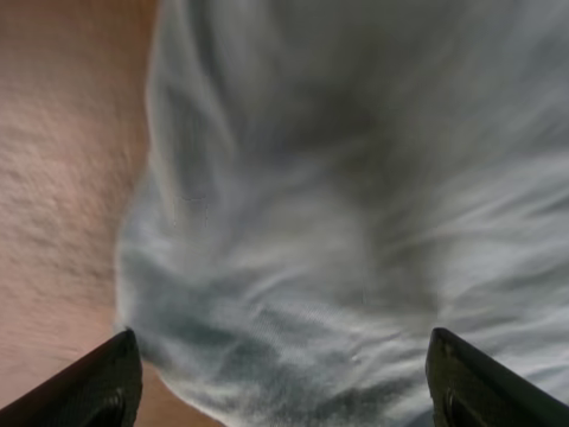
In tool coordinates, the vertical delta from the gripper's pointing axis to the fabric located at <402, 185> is 4.4 cm up.
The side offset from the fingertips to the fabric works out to 2.4 cm right.
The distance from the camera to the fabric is 7.5 cm.
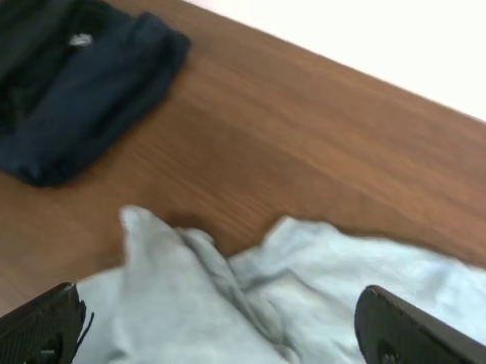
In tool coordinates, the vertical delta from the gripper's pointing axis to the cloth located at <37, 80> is 2.6 cm up.
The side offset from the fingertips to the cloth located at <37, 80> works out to 19.1 cm left.
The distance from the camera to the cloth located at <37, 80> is 34.0 cm.
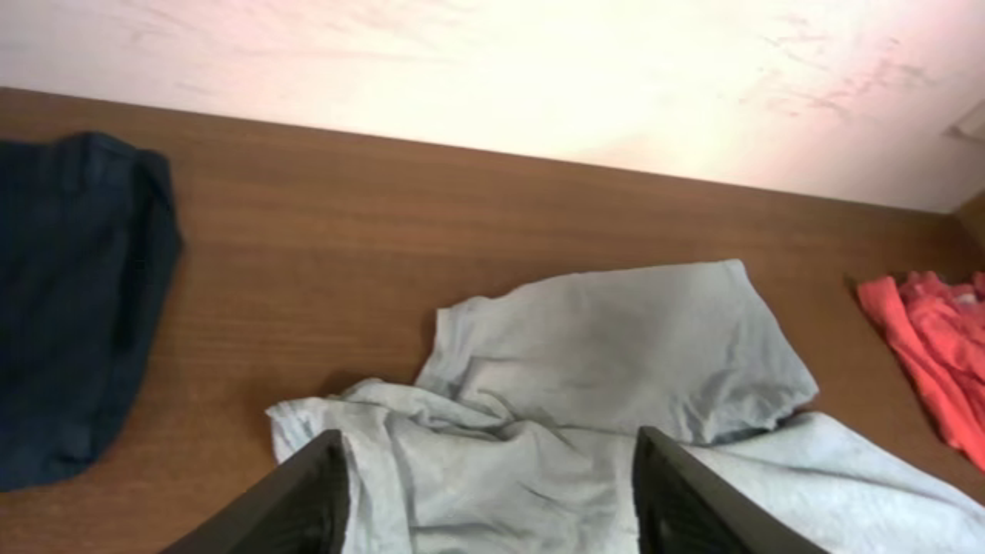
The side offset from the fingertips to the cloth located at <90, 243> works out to 25.4 cm left.
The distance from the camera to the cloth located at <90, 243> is 31.1 cm.
